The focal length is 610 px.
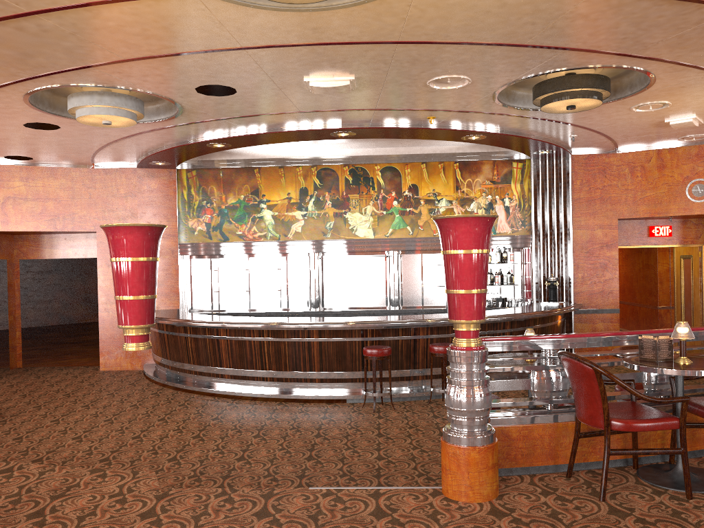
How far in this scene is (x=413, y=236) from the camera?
10.8 meters

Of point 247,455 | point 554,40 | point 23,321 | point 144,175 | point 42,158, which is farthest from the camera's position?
point 23,321

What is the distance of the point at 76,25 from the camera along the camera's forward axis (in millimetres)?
4596

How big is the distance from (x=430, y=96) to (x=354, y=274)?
4780 mm

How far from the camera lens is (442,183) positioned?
10.7 metres

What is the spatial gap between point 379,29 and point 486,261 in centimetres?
233

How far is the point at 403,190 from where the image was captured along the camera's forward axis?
10.8 m

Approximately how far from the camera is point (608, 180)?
10.3 metres

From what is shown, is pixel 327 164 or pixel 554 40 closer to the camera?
pixel 554 40

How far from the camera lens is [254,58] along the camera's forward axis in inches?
213

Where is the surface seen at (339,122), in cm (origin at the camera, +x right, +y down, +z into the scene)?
(-16, -194, 788)

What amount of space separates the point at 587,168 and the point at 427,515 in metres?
8.48

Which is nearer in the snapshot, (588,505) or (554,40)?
(588,505)

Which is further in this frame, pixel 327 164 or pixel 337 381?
pixel 327 164

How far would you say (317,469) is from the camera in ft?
17.3

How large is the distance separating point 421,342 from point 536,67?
145 inches

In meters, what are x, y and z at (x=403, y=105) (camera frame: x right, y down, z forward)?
(0.60, -1.95, 7.10)

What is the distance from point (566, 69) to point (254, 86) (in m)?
3.09

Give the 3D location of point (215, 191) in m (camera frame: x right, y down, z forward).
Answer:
(-2.44, -1.45, 10.90)

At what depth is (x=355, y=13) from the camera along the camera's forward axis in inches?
176

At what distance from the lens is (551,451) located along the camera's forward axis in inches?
154

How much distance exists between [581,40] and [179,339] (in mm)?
6577

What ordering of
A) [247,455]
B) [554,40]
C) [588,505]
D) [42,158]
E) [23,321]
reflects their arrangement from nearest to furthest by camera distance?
[588,505]
[554,40]
[247,455]
[42,158]
[23,321]
